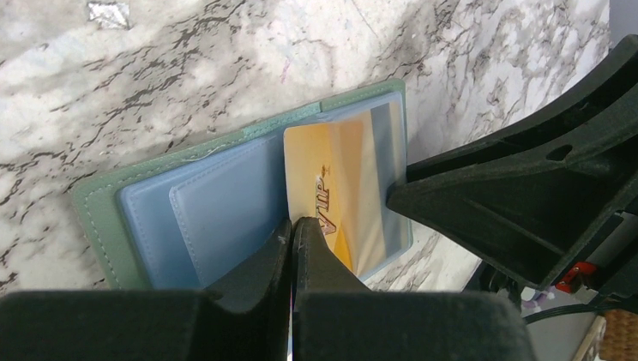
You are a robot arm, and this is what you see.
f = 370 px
The distance between the lens and the spot at pixel (165, 332) is 3.1cm.
The camera sees the spot at pixel (628, 209) at a depth of 14.0cm.
As far as I can tell, the spot at pixel (425, 201) is 18.5cm from the camera.
As the crow flies, the spot at pixel (165, 332) to the spot at pixel (425, 201) is 16.7cm.
Looking through the camera, the spot at pixel (127, 203) is about 11.6cm away.
